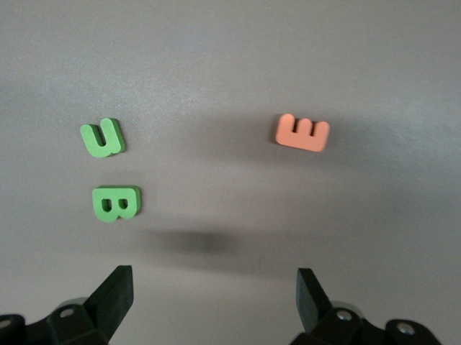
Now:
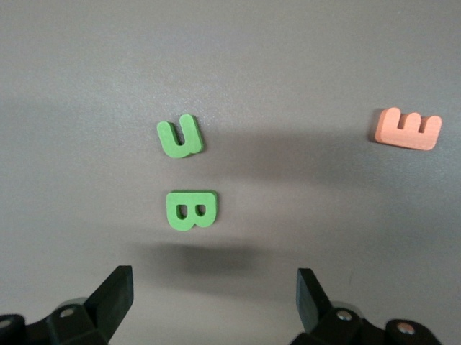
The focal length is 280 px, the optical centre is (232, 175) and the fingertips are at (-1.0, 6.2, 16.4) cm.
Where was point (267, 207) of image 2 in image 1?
[184, 200]
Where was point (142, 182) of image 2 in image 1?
[71, 179]
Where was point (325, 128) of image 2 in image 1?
[232, 130]
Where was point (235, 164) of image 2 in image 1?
[153, 163]
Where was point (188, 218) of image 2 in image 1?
[112, 210]
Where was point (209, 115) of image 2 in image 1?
[130, 118]
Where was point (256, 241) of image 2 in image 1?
[176, 231]
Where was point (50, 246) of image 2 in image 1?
out of view
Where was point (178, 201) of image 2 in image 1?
[103, 196]
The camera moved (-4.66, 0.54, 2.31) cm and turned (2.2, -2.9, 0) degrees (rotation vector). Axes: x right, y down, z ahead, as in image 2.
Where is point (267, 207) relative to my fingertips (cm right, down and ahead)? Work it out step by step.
Same point in image 1: (184, 200)
Lens distortion: small
Without the rotation = (184, 200) rotated by (-2.2, 2.9, 0) degrees = (198, 211)
Shift in x = 198 - 267 = -69 px
Pixels from centre = 198 - 232 = -34 px
Depth = (focal length * move right - pixels from centre * move ahead) / shift = (280 * (-4.66) - (-34) * 2.31) / (-69) = (-1304.8 - (-78.54)) / (-69) = -1226.26 / (-69) = 17.8 cm
Right of the camera = (x - centre x) * depth / focal length = (267 - 232) * 17.8 / 280 = 2.2 cm
Down from the camera = (y - centre y) * depth / focal length = (207 - 175) * 17.8 / 280 = 2.0 cm
From the fingertips = (right, down, depth) - fingertips = (2.2, 2.0, 17.8) - (-1.0, 6.2, 16.4) = (3.2, -4.2, 1.4) cm
Between the fingers? no
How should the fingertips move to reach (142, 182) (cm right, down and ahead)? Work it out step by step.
Same point in image 1: (71, 179)
Lens distortion: small
Without the rotation = (71, 179) rotated by (-2.2, 2.9, 0) degrees = (89, 190)
Shift in x = 89 - 142 = -53 px
Pixels from centre = 89 - 232 = -143 px
Depth = (focal length * move right - pixels from centre * move ahead) / shift = (280 * (-4.66) - (-143) * 2.31) / (-53) = (-1304.8 - (-330.33)) / (-53) = -974.47 / (-53) = 18.4 cm
Right of the camera = (x - centre x) * depth / focal length = (142 - 232) * 18.4 / 280 = -5.9 cm
Down from the camera = (y - centre y) * depth / focal length = (182 - 175) * 18.4 / 280 = 0.5 cm
From the fingertips = (right, down, depth) - fingertips = (-5.9, 0.5, 18.4) - (-1.0, 6.2, 16.4) = (-4.9, -5.7, 2.0) cm
Between the fingers? no
